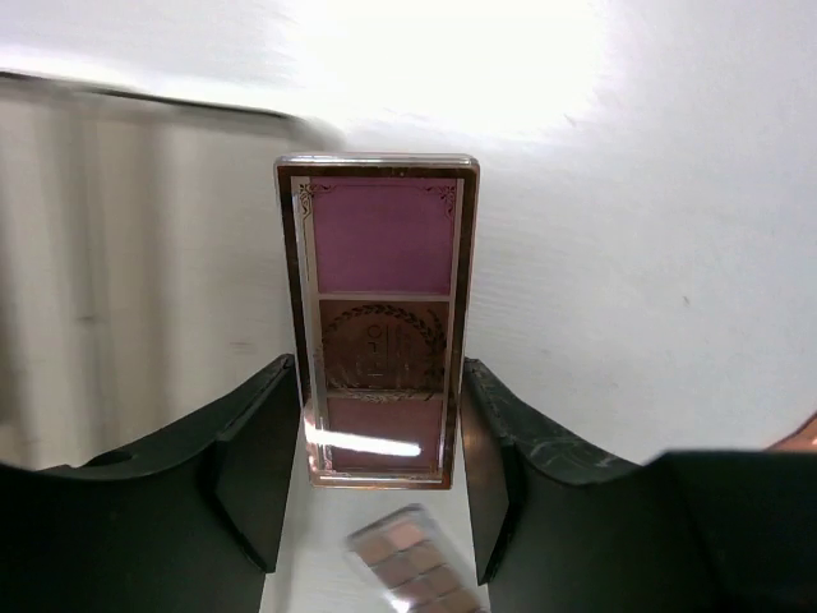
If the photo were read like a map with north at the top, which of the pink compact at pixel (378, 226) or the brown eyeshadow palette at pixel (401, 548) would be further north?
the pink compact
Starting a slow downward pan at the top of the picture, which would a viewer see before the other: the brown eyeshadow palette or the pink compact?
the pink compact
